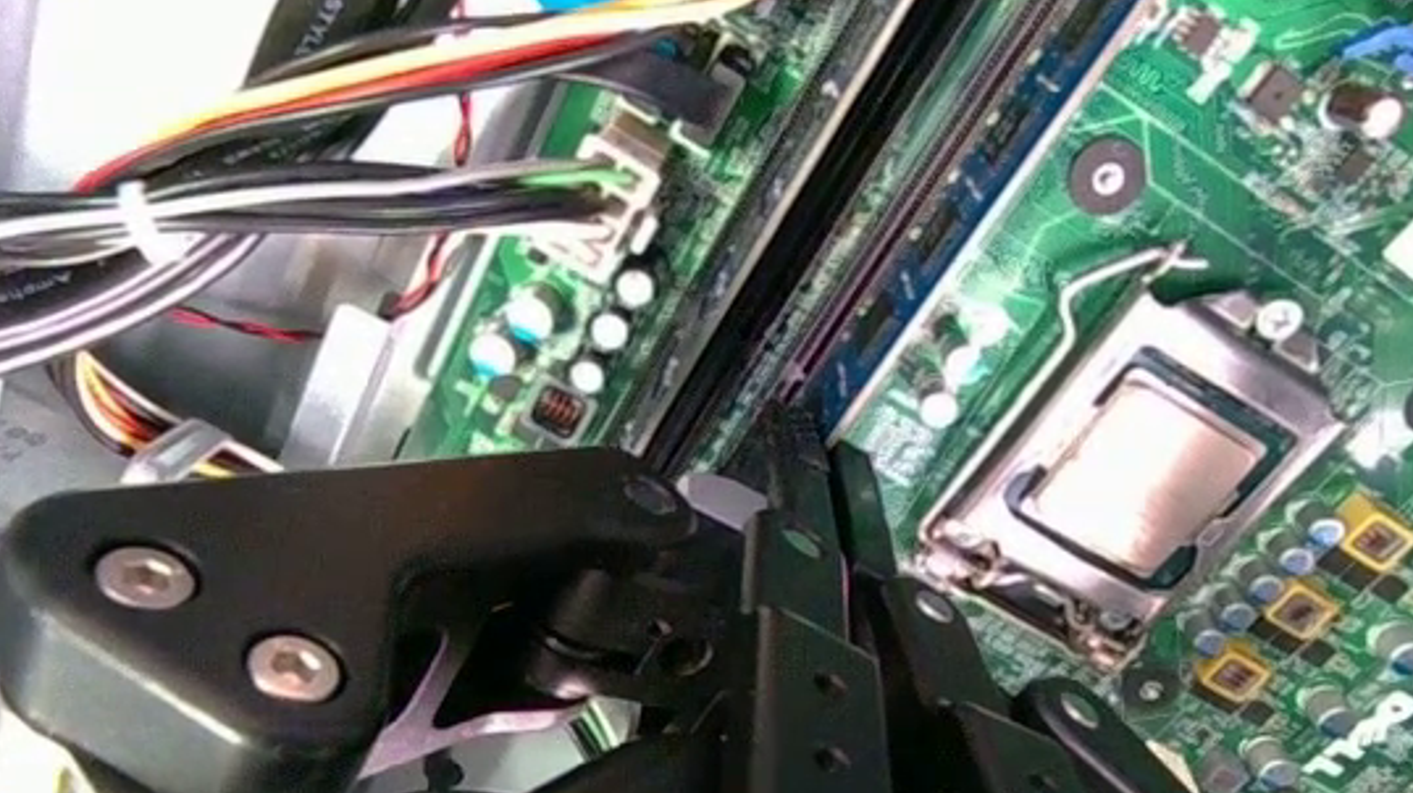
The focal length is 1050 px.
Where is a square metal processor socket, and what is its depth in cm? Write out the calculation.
Pixel: (1159, 463)
Endpoints: (1092, 552), (1196, 404)
Apparent size = sqrt((1196 - 1092)^2 + (552 - 404)^2) = 181 px
Physical size ≈ 3.2 cm
Distance from the camera = focal length * physical size / apparent size = 1050 * 3.2 / 181 = 18.6 cm
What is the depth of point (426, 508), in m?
0.098
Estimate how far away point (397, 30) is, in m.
0.113
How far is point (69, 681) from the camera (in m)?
0.070
